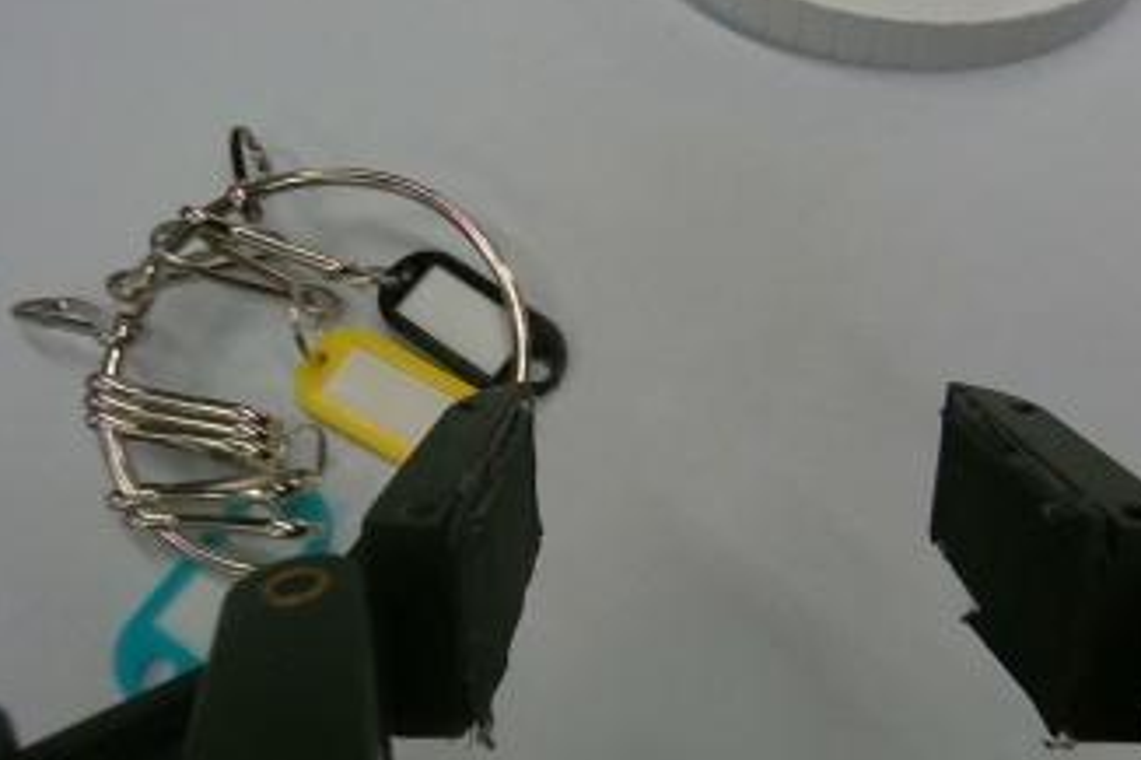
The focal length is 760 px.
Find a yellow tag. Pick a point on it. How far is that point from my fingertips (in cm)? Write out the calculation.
Where the fingertips would meet: at (731, 439), depth ~ 11.2 cm
Yellow tag: at (376, 390), depth ~ 16.5 cm
Forward = object depth - fingertip depth = 16.5 - 11.2 = 5.3 cm
Right of the fingertips ~ -7.3 cm
Down from the fingertips ~ -0.7 cm
Total distance = sqrt(forward**2 + right**2 + down**2) = sqrt(5.3**2 + (-7.3)**2 + (-0.7)**2) = 9.0 cm
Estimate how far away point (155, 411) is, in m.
0.153
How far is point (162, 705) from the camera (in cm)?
6.2
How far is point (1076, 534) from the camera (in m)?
0.073
